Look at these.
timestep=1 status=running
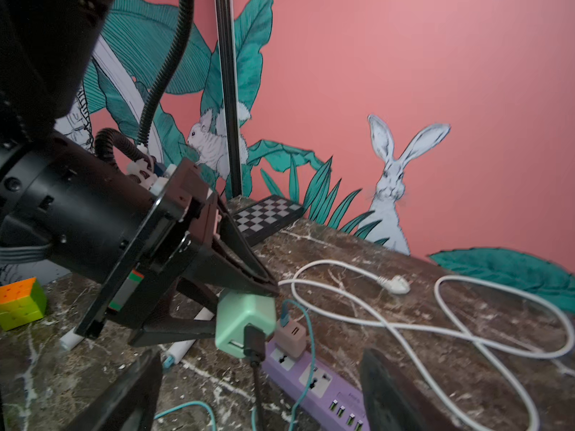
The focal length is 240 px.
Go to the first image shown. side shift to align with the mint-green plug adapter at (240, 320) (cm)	1.2 to the left
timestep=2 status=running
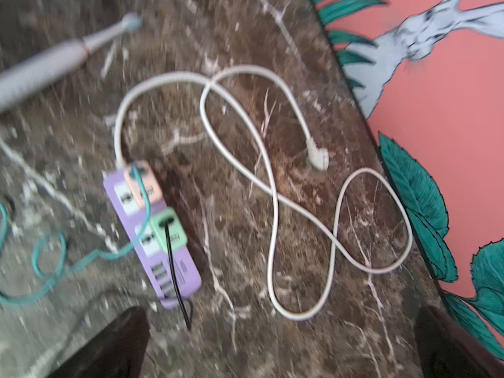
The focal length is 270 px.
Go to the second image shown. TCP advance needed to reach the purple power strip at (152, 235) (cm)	17.9
